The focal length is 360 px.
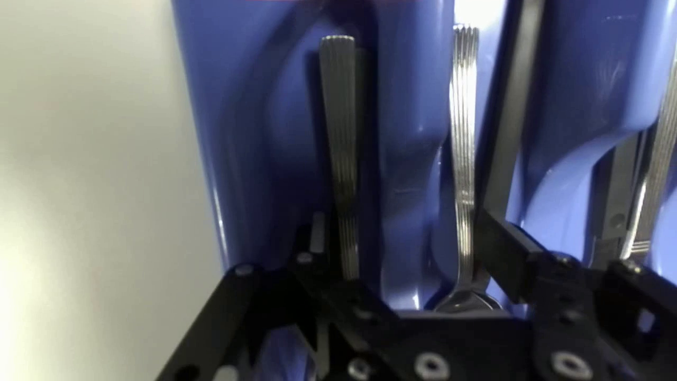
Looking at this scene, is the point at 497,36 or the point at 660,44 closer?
the point at 660,44

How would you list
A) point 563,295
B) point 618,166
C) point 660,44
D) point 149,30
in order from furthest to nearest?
point 618,166 → point 149,30 → point 660,44 → point 563,295

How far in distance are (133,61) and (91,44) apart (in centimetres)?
1.6

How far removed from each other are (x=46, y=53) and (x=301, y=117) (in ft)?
0.336

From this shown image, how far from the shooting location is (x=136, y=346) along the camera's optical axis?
0.192m

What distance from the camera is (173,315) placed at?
187 mm

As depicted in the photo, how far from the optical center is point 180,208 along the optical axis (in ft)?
0.550

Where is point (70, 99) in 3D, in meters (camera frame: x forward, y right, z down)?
(0.149, -0.108, -0.037)

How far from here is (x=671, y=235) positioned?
188 millimetres

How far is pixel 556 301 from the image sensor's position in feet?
0.309

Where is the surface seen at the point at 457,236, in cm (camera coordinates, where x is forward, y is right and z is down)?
(17.2, 5.9, 2.2)

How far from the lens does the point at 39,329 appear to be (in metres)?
0.186

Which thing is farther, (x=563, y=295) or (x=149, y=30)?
(x=149, y=30)

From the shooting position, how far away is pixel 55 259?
173mm

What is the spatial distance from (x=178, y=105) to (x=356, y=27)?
0.081m

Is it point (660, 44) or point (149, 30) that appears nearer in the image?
point (660, 44)

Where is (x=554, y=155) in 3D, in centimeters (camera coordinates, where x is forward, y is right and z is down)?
(15.6, 9.5, -1.5)

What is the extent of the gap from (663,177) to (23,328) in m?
0.323

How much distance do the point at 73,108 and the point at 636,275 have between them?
0.213 meters

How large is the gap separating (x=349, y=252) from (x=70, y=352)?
0.158m

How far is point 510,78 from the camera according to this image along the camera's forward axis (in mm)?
153

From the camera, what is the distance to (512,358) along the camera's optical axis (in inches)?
3.12

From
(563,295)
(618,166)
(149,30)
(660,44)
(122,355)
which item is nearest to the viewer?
(563,295)
